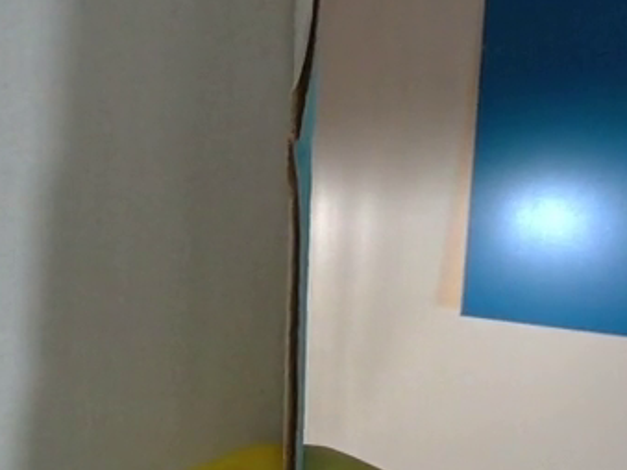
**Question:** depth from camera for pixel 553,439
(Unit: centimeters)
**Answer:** 48.1 cm

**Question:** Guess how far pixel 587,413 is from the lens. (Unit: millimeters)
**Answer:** 469 mm

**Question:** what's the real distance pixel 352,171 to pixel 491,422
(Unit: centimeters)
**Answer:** 19.1 cm

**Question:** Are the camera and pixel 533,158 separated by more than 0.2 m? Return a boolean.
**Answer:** true

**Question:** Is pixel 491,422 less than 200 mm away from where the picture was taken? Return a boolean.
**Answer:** false

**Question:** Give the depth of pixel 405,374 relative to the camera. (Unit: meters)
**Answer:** 0.498 m

